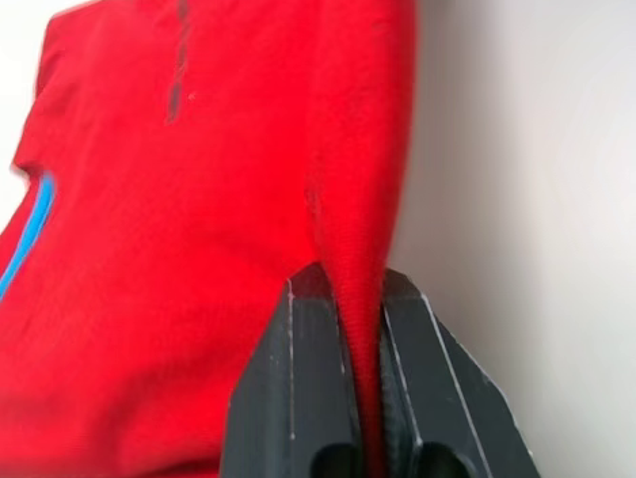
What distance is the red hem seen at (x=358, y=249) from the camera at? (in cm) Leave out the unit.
7.8

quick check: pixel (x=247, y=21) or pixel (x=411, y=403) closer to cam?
pixel (x=411, y=403)

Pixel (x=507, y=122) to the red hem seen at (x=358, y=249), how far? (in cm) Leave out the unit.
7.3

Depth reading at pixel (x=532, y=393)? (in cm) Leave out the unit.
9.6

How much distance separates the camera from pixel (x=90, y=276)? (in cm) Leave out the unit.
15.6

